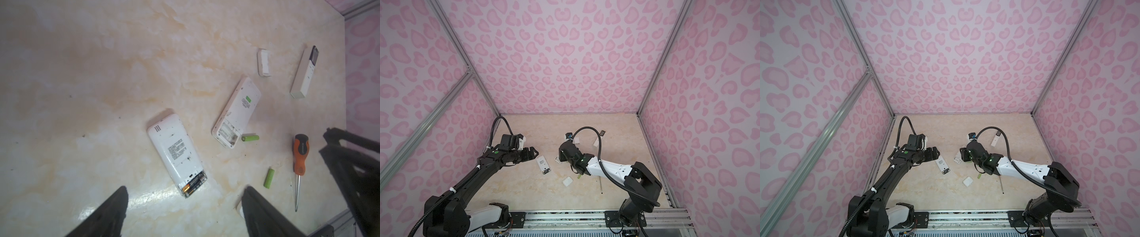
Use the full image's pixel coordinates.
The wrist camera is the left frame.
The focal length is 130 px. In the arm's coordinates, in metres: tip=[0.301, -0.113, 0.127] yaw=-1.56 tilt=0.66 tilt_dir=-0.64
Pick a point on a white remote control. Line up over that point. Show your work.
White remote control: at (176, 155)
Where the gripper would land: (150, 156)
Offset right in the picture: about 0.038 m
Offset up in the picture: about 0.003 m
Picture right, in the arm's axes = (cos(yaw), sin(yaw)) = (cos(-1.56), sin(-1.56)) = (0.011, -1.000)
Picture up, in the arm's axes = (-sin(yaw), cos(yaw)) = (1.000, 0.011)
Move = offset right * picture right + offset up * picture up = 0.038 * (0.011, -1.000) + 0.003 * (1.000, 0.011) = (0.003, -0.038) m
Target = tip + move = (0.301, -0.113) + (0.003, -0.038) = (0.304, -0.151) m
Length of the move = sqrt(0.003^2 + (-0.038)^2) = 0.038 m
Lined up already (within 0.02 m)? 0.038 >= 0.02, so no
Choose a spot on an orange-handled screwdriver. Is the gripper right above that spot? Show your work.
Orange-handled screwdriver: at (299, 155)
Where the gripper would land: (150, 156)
Offset right in the picture: about 0.380 m
Offset up in the picture: about -0.029 m
Picture right, in the arm's axes = (cos(yaw), sin(yaw)) = (cos(-1.56), sin(-1.56)) = (0.011, -1.000)
Picture up, in the arm's axes = (-sin(yaw), cos(yaw)) = (1.000, 0.011)
Move = offset right * picture right + offset up * picture up = 0.380 * (0.011, -1.000) + (-0.029) * (1.000, 0.011) = (-0.025, -0.380) m
Target = tip + move = (0.301, -0.113) + (-0.025, -0.380) = (0.276, -0.493) m
Length of the move = sqrt((-0.025)^2 + (-0.380)^2) = 0.381 m
Lined up (within 0.02 m)? 0.381 >= 0.02, so no
